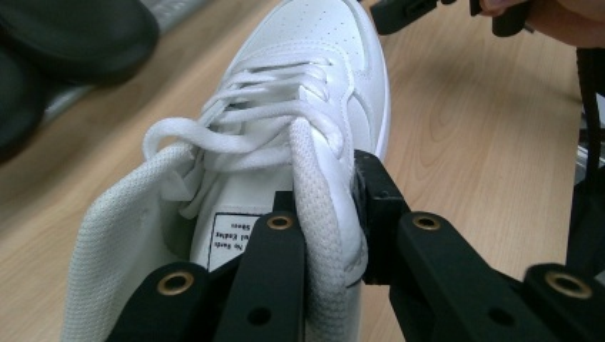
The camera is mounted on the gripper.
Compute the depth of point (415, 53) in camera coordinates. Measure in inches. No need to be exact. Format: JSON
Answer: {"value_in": 12}
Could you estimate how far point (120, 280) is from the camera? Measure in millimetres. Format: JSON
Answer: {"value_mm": 85}
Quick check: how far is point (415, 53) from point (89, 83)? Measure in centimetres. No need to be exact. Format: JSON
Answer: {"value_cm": 29}
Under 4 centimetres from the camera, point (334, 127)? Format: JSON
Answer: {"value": false}
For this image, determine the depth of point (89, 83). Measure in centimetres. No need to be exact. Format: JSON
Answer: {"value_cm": 20}
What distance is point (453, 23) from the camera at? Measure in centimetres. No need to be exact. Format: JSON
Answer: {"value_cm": 35}
